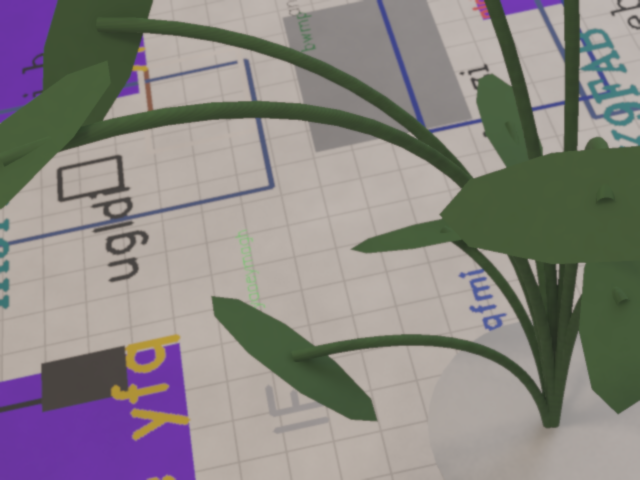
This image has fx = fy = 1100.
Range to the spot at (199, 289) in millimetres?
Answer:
About 611 mm.
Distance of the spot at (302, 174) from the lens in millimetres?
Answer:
About 656 mm.
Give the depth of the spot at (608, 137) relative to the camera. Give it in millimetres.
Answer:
About 646 mm.
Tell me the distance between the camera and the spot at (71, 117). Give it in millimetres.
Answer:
About 236 mm.
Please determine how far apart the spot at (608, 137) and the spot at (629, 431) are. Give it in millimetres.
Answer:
About 260 mm.
